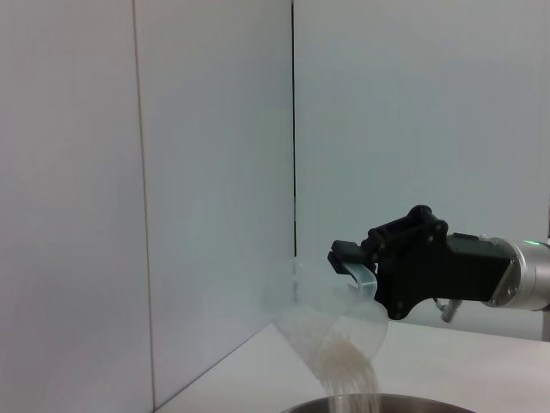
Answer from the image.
> Please report the distance between the lens and the spot at (275, 126). [metres]
0.835 m
> Camera-to-spot at (529, 106) range? [metres]
0.740 m
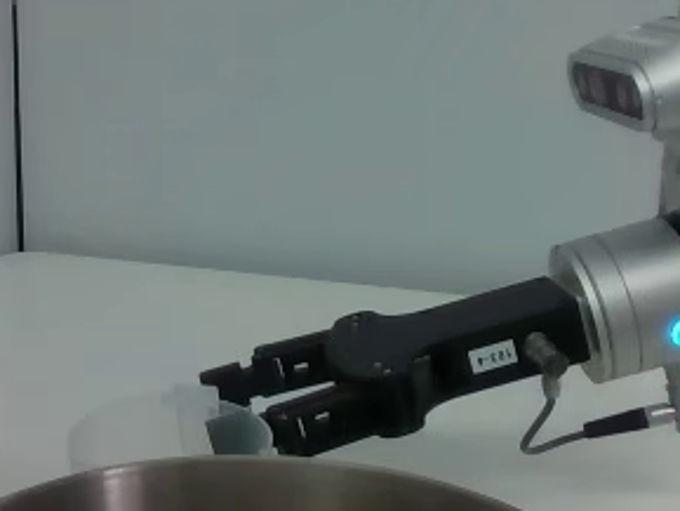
> Please report the distance between the lens and the spot at (441, 48). [metres]
0.831 m
> Camera-to-spot at (634, 187) range? [metres]
0.836 m
